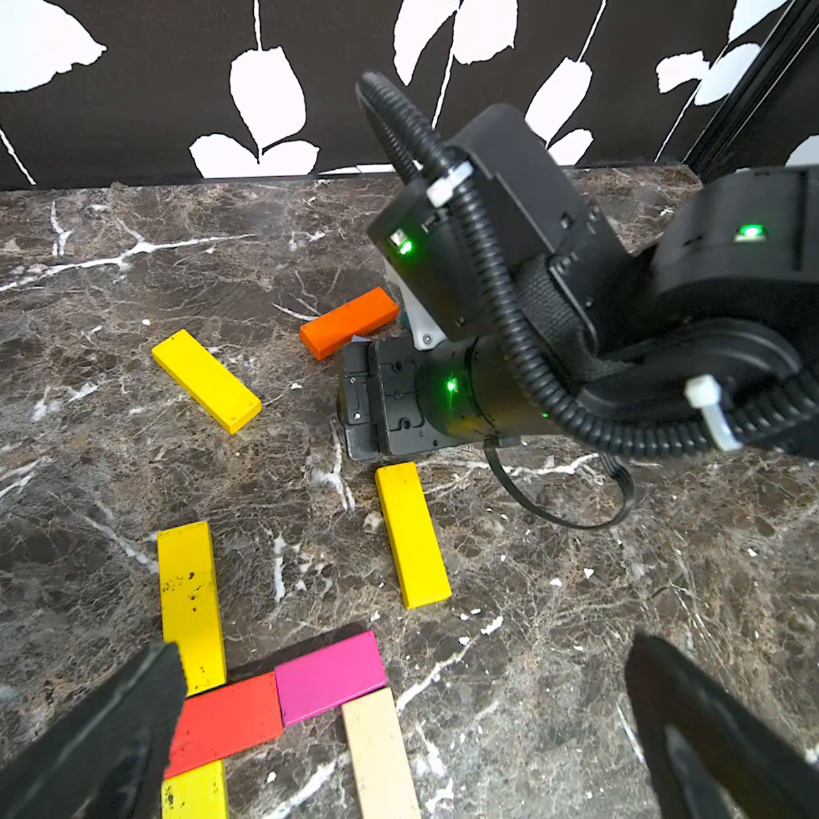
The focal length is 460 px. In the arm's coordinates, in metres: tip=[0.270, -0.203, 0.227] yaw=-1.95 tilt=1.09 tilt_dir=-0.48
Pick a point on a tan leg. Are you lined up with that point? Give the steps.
Tan leg: at (377, 751)
Where the gripper would land, going straight down: (332, 712)
Gap right in the image ~ 0.026 m
Gap up in the image ~ -0.017 m
Image right, in the arm's axes = (cos(yaw), sin(yaw)) = (cos(-1.95), sin(-1.95)) = (-0.370, -0.929)
Image up, in the arm's axes = (-sin(yaw), cos(yaw)) = (0.929, -0.370)
Move = gap right * image right + gap up * image up = 0.026 * (-0.370, -0.929) + (-0.017) * (0.929, -0.370) = (-0.025, -0.018) m
New position = tip + move = (0.270, -0.203) + (-0.025, -0.018) = (0.245, -0.221) m
Distance to move = sqrt((-0.025)**2 + (-0.018)**2) = 0.031 m
Lined up (within 0.02 m)? 0.031 >= 0.02, so no
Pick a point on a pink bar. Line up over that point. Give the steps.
Pink bar: at (329, 672)
Where the gripper would land, going straight down: (332, 712)
Gap right in the image ~ -0.003 m
Gap up in the image ~ 0.018 m
Image right, in the arm's axes = (cos(yaw), sin(yaw)) = (cos(-1.95), sin(-1.95)) = (-0.370, -0.929)
Image up, in the arm's axes = (-sin(yaw), cos(yaw)) = (0.929, -0.370)
Move = gap right * image right + gap up * image up = -0.003 * (-0.370, -0.929) + 0.018 * (0.929, -0.370) = (0.018, -0.004) m
New position = tip + move = (0.270, -0.203) + (0.018, -0.004) = (0.288, -0.207) m
Distance to move = sqrt(0.018**2 + (-0.004)**2) = 0.018 m
Lined up already (within 0.02 m)? 0.018 < 0.02, so yes
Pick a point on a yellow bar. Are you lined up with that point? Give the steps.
Yellow bar: at (190, 602)
Where the gripper would land, going straight down: (332, 712)
Gap right in the image ~ -0.087 m
Gap up in the image ~ 0.050 m
Image right, in the arm's axes = (cos(yaw), sin(yaw)) = (cos(-1.95), sin(-1.95)) = (-0.370, -0.929)
Image up, in the arm's axes = (-sin(yaw), cos(yaw)) = (0.929, -0.370)
Move = gap right * image right + gap up * image up = -0.087 * (-0.370, -0.929) + 0.050 * (0.929, -0.370) = (0.079, 0.062) m
New position = tip + move = (0.270, -0.203) + (0.079, 0.062) = (0.349, -0.141) m
Distance to move = sqrt(0.079**2 + 0.062**2) = 0.100 m
Lined up (within 0.02 m)? 0.100 >= 0.02, so no
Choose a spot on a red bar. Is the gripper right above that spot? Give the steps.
Red bar: at (226, 720)
Where the gripper would land, going straight down: (332, 712)
Gap right in the image ~ -0.056 m
Gap up in the image ~ -0.004 m
Image right, in the arm's axes = (cos(yaw), sin(yaw)) = (cos(-1.95), sin(-1.95)) = (-0.370, -0.929)
Image up, in the arm's axes = (-sin(yaw), cos(yaw)) = (0.929, -0.370)
Move = gap right * image right + gap up * image up = -0.056 * (-0.370, -0.929) + (-0.004) * (0.929, -0.370) = (0.017, 0.054) m
New position = tip + move = (0.270, -0.203) + (0.017, 0.054) = (0.287, -0.149) m
Distance to move = sqrt(0.017**2 + 0.054**2) = 0.057 m
Lined up (within 0.02 m)? 0.057 >= 0.02, so no
